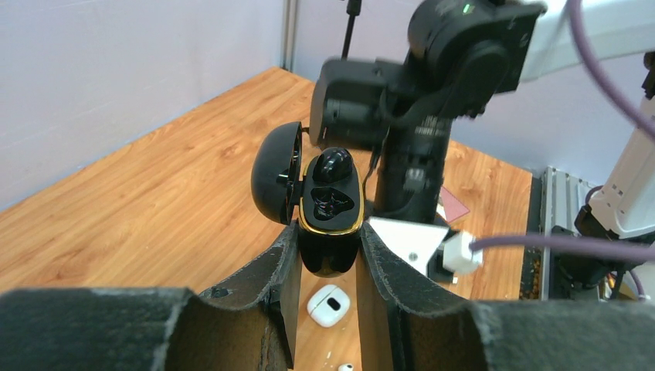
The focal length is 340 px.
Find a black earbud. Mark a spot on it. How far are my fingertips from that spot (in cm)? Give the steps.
Where the fingertips would meet: pixel (330, 227), depth ≈ 14.9 cm
Black earbud: pixel (333, 169), depth ≈ 12.1 cm
Ahead = object depth − fingertip depth = 12.1 − 14.9 = -2.8 cm
Right of the fingertips ≈ 0.1 cm
Down from the fingertips ≈ -2.4 cm
Total distance = √(ahead² + right² + down²) = √((-2.8)² + 0.1² + (-2.4)²) = 3.7 cm
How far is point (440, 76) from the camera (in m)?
0.225
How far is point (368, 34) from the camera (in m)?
0.802
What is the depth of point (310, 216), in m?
0.109
